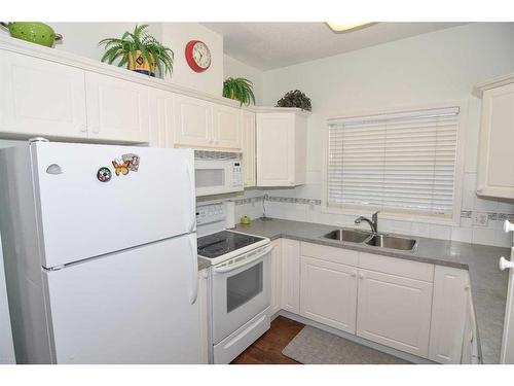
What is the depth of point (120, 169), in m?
1.267
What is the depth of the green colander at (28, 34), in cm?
131.2
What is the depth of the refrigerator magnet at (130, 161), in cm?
131.5
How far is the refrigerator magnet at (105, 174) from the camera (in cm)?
120.4
